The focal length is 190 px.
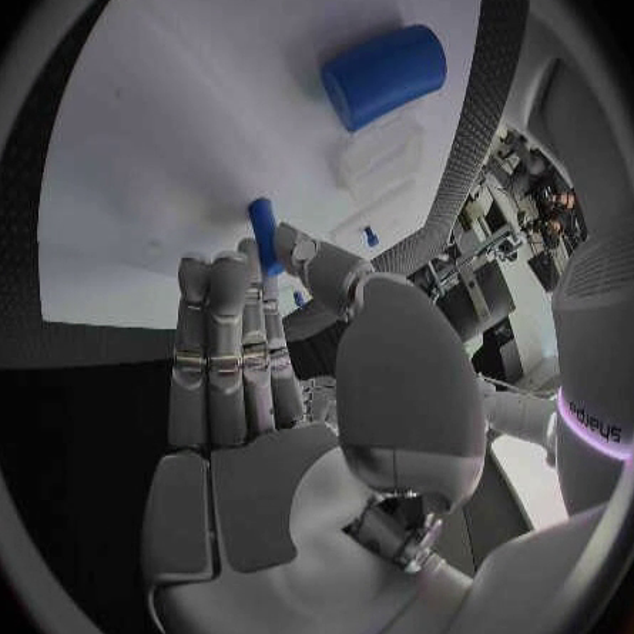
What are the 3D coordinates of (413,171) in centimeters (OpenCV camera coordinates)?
(10.3, -12.1, 16.6)

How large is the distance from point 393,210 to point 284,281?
16.2 centimetres

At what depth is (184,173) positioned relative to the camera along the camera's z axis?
0.077 metres

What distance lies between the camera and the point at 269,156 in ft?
0.325

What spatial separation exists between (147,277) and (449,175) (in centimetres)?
36.2

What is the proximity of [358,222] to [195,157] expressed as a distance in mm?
173

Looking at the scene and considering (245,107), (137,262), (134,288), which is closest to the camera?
(245,107)

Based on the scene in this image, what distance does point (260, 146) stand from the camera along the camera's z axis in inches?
3.56

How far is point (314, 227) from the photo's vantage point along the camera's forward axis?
0.615 feet

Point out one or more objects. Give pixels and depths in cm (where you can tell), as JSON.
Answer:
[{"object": "small blue peg", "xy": [262, 230], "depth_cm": 10.8}, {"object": "cylinder", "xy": [385, 73]}]

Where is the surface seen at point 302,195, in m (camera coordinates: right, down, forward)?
(-0.011, -0.078, 0.143)

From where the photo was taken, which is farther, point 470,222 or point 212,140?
point 470,222

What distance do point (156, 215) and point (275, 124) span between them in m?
0.082

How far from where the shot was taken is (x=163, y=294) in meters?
0.149

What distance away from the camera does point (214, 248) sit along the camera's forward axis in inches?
5.47

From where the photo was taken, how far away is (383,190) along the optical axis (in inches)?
6.98

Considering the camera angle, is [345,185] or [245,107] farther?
[345,185]

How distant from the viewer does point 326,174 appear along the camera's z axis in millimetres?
134
